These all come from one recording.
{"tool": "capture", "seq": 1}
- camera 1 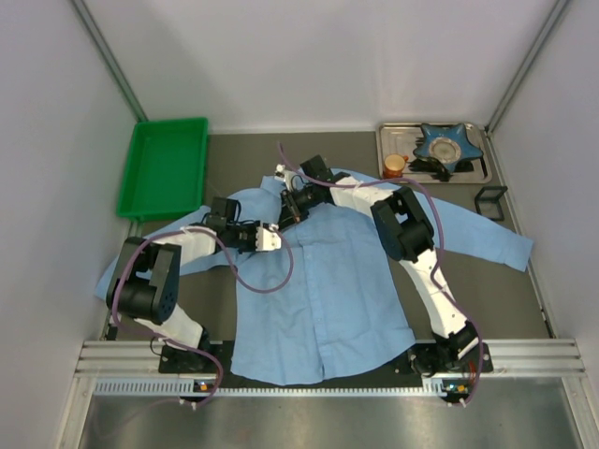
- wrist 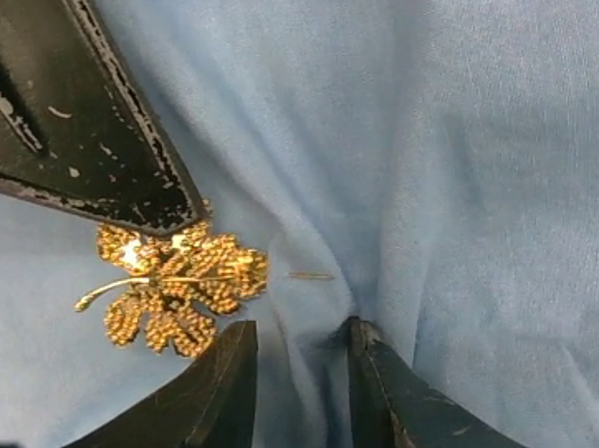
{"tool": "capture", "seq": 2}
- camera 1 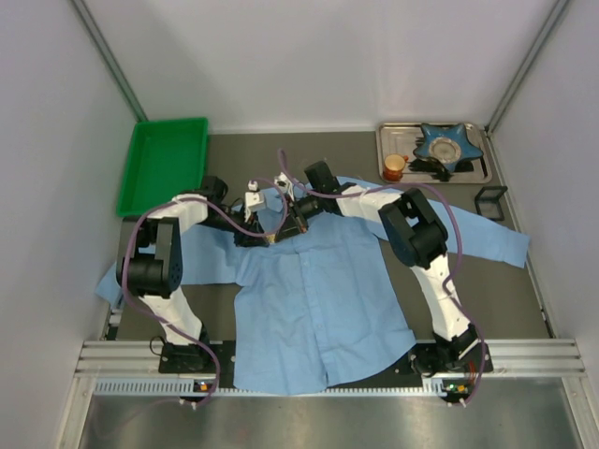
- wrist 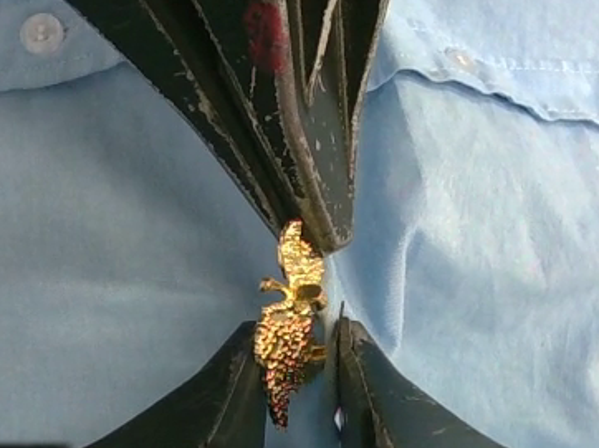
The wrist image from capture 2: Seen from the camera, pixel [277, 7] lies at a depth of 9.7 centimetres.
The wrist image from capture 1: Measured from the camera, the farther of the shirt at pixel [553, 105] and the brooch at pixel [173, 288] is the brooch.
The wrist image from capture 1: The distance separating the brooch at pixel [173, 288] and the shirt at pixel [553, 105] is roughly 9.3 centimetres.
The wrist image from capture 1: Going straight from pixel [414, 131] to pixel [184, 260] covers 6.2 centimetres.
